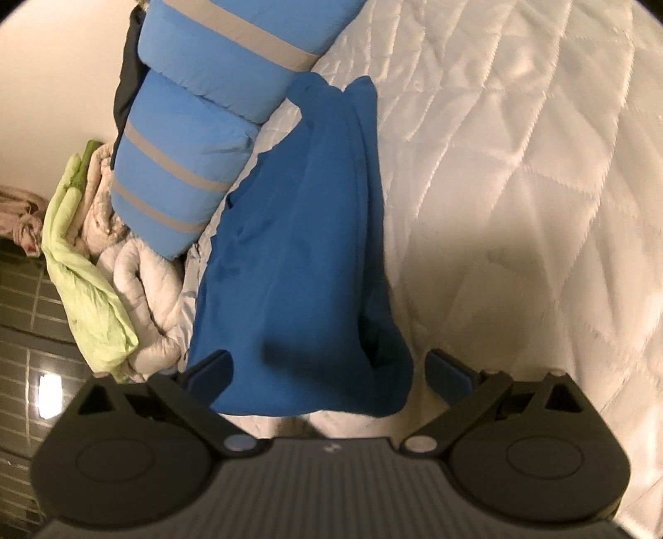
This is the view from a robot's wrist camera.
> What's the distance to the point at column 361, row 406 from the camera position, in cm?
14.1 cm
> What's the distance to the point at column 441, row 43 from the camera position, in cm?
16.7 cm
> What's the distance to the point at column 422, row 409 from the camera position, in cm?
13.8 cm
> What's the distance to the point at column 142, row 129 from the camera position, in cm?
54.0 cm
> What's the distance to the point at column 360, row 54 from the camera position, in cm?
27.4 cm
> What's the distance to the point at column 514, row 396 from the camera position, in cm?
7.6 cm
